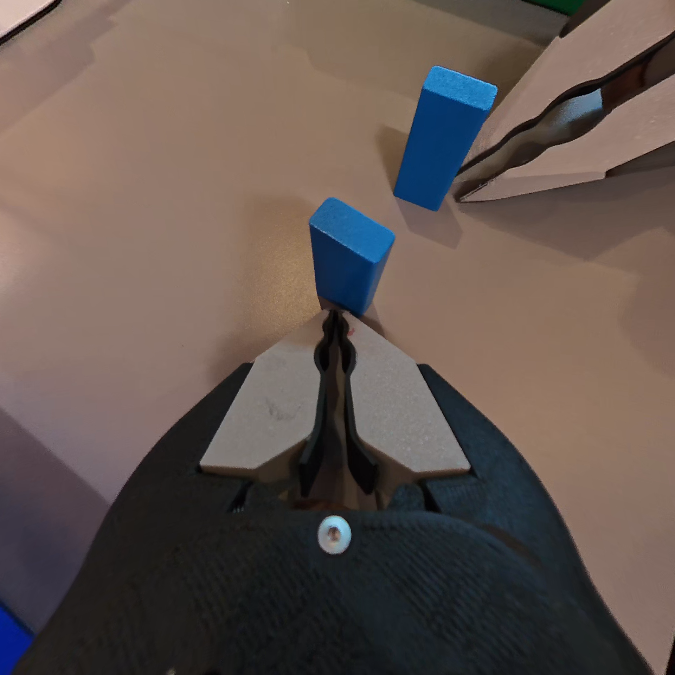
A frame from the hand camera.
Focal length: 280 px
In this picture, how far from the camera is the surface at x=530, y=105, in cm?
I'd estimate 13.7 cm.

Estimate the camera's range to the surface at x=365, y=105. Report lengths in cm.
19.4 cm from the camera.

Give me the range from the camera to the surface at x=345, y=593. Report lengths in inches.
I'd estimate 1.7 in.

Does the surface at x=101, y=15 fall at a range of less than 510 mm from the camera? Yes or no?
yes

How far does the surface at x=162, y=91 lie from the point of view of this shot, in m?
I'd estimate 0.192 m.

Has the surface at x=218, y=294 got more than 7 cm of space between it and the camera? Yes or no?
yes

